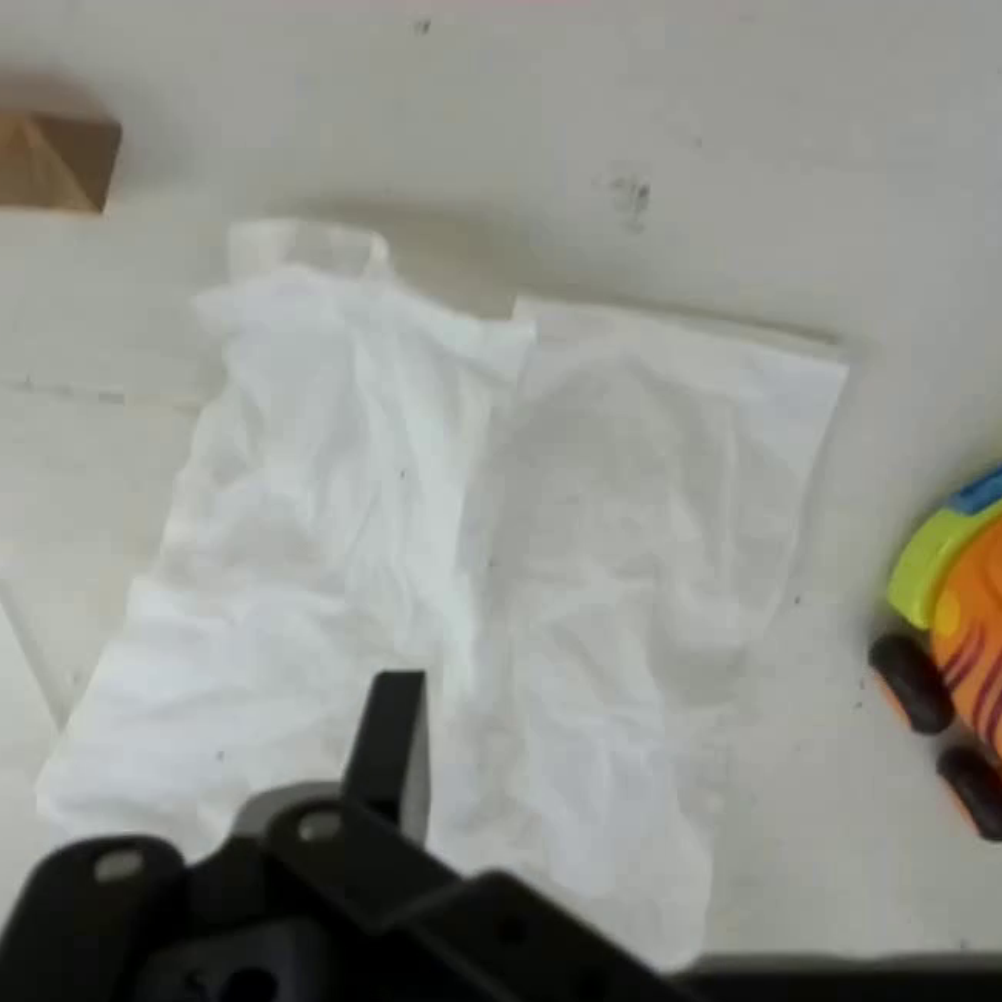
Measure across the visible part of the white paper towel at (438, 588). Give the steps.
Real size ≈ 16.4 cm
Opposite edges: (167, 520), (743, 665)
Size in pixels = sqrt((743 - 167)^2 + (665 - 520)^2) = 594 px
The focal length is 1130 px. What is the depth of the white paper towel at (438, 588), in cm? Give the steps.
Distance = focal length * real size / size in pixels = 1130 * 16.4 / 594 = 31.2 cm
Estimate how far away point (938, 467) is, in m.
0.307
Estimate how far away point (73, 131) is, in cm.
25.6
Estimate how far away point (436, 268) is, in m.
0.281
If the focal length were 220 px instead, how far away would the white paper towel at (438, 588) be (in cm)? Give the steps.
Distance = focal length * real size / size in pixels = 220 * 16.4 / 594 = 6.1 cm
